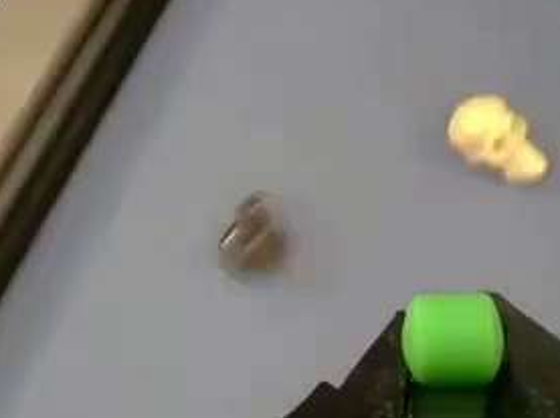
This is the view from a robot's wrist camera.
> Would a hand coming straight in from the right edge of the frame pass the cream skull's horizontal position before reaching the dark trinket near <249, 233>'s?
Yes.
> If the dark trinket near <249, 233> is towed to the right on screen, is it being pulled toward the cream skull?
Yes.
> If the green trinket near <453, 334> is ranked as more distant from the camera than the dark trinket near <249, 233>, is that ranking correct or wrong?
Wrong.
